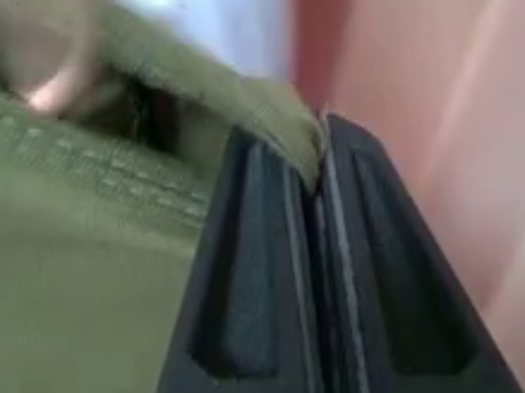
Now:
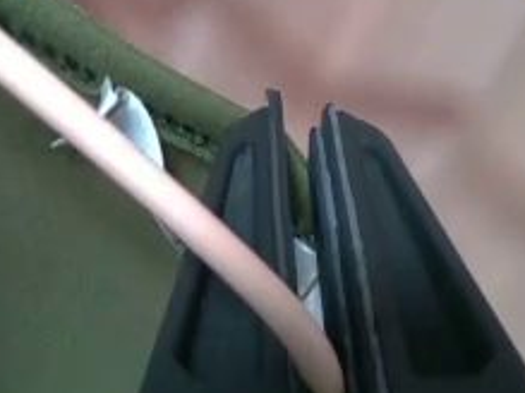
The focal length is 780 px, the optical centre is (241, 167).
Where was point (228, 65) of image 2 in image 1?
out of view
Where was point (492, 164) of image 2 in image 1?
out of view
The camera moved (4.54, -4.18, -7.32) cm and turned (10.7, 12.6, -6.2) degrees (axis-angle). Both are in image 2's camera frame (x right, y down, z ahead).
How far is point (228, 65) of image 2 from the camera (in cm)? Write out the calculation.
In image 1: out of view, so can't triangulate
Estimated depth ≈ 62.7 cm
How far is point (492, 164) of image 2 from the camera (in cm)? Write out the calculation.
In image 1: out of view, so can't triangulate
Estimated depth ≈ 61.0 cm
